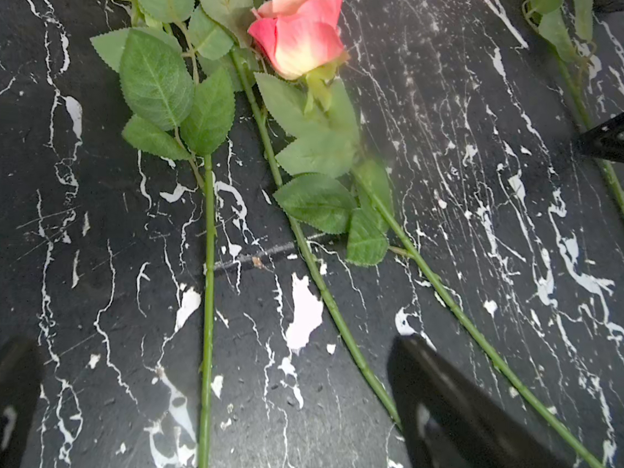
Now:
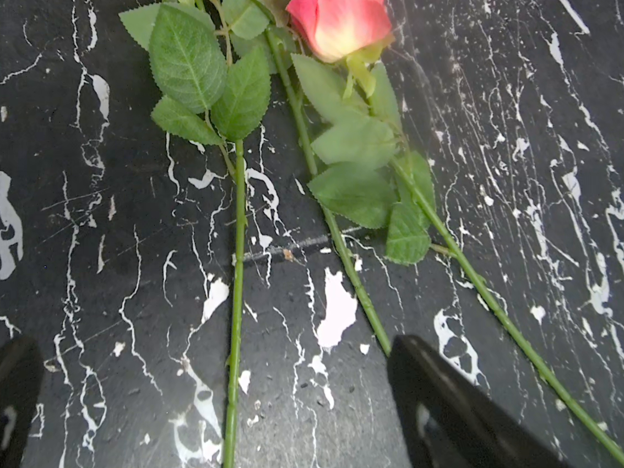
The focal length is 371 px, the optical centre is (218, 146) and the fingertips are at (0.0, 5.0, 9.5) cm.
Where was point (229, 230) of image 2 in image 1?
[200, 241]
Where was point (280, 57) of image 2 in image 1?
[245, 76]
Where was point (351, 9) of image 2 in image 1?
[306, 31]
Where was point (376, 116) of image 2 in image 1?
[335, 128]
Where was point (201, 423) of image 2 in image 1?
[176, 429]
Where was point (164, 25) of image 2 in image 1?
[134, 48]
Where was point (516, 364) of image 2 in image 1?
[472, 356]
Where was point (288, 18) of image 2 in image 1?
[251, 40]
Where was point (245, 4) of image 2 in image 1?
[210, 27]
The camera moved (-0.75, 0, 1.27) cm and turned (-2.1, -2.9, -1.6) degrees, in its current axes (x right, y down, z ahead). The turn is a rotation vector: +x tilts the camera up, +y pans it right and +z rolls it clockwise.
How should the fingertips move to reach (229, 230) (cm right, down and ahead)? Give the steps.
Match in image 1: (200, 241)
Lens distortion: small
With the camera's turn undone = (200, 241) rotated by (2.1, 2.9, 1.6) degrees = (216, 226)
Shift in x = 216 - 229 = -13 px
Pixels from centre = 216 - 218 = -2 px
Depth = (focal length · move right - pixels from centre · move ahead) / shift = (371 · (-0.75) - (-2) · 1.27) / (-13) = (-278.25 - (-2.54)) / (-13) = -275.71 / (-13) = 21.2 cm
Right of the camera ≈ 0.6 cm
Down from the camera ≈ 4.5 cm
From the fingertips = (right, down, depth) - fingertips = (0.6, 4.5, 21.2) - (0.0, 5.0, 9.5) = (0.6, -0.5, 11.7) cm
If I closed now, would that point be between the fingertips? no
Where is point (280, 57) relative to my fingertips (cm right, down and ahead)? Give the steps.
Match in image 1: (245, 76)
Lens distortion: small
With the camera's turn undone = (245, 76) rotated by (2.1, 2.9, 1.6) degrees = (266, 62)
Shift in x = 266 - 280 = -14 px
Pixels from centre = 266 - 218 = 48 px
Depth = (focal length · move right - pixels from centre · move ahead) / shift = (371 · (-0.75) - 48 · 1.27) / (-14) = (-278.25 - 60.96) / (-14) = -339.21 / (-14) = 24.2 cm
Right of the camera ≈ 4.1 cm
Down from the camera ≈ -5.4 cm
From the fingertips = (right, down, depth) - fingertips = (4.1, -5.4, 24.2) - (0.0, 5.0, 9.5) = (4.1, -10.4, 14.7) cm
If I closed now, would that point be between the fingertips? no
